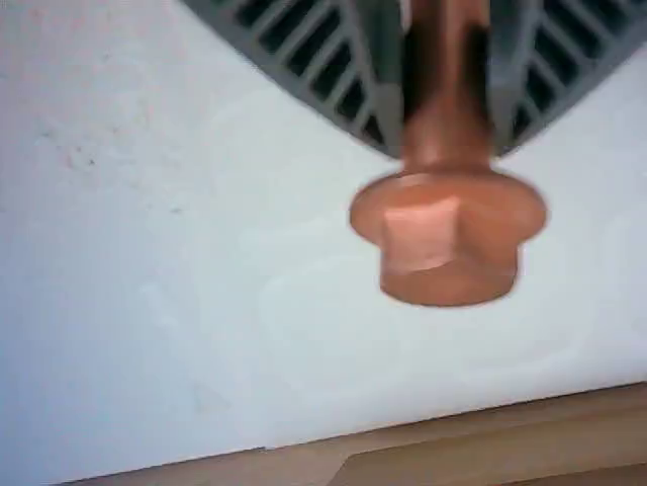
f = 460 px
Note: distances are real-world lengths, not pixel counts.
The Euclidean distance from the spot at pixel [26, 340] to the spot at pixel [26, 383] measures 28mm.
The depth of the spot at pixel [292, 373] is 330mm.
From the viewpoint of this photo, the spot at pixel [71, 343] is 311mm away.
